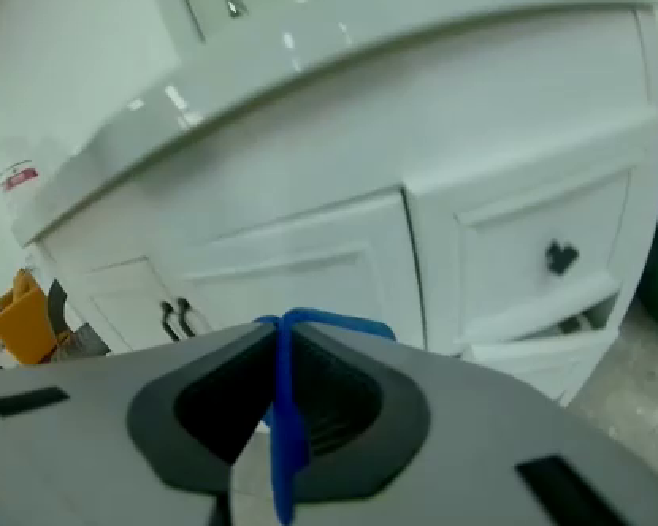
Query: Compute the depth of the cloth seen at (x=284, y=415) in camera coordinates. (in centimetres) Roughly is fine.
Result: About 11cm from the camera.
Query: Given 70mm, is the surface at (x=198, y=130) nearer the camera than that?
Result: no
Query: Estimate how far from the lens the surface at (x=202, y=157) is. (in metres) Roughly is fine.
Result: The camera is 0.17m from the surface at (x=202, y=157).
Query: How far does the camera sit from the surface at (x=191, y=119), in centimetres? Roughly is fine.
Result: 14cm from the camera.
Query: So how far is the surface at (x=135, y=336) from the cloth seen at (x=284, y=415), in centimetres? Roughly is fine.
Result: The distance is about 42cm.
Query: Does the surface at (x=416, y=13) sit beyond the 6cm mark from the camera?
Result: yes
